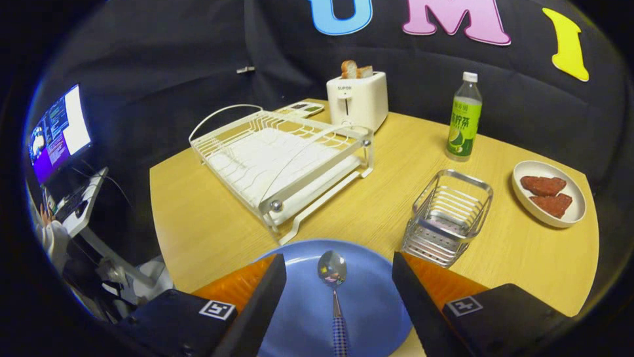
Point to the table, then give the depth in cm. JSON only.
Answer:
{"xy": [211, 223], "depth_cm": 36.7}

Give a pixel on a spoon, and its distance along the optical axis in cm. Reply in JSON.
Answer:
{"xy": [335, 308], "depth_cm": 21.0}

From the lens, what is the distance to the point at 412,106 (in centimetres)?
65.8

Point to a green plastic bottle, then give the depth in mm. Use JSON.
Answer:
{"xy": [464, 118], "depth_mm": 334}

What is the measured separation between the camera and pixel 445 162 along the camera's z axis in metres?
0.41

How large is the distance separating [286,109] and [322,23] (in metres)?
0.45

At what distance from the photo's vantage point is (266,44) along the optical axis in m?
0.89

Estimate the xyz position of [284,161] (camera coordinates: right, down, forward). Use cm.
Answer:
(-7.3, -4.3, 47.5)

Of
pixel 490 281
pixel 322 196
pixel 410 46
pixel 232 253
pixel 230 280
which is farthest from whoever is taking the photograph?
pixel 410 46

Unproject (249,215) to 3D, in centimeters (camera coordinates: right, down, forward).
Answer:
(-12.3, 7.8, 37.3)

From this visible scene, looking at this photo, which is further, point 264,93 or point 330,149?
point 264,93

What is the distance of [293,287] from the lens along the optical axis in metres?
0.24

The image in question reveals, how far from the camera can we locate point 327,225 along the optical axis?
33.2cm

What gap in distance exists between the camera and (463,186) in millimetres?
332

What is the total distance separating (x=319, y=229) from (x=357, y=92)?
0.35m

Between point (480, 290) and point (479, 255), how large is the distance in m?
0.21

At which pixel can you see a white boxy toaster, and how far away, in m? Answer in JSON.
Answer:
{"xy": [357, 101], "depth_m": 0.467}

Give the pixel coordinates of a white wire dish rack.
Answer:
(283, 161)

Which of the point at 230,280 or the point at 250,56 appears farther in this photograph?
the point at 250,56

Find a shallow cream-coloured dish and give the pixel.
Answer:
[574,206]

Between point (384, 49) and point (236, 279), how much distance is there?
2.597ft

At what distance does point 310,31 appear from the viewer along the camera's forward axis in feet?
2.31

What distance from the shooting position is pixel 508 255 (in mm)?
190
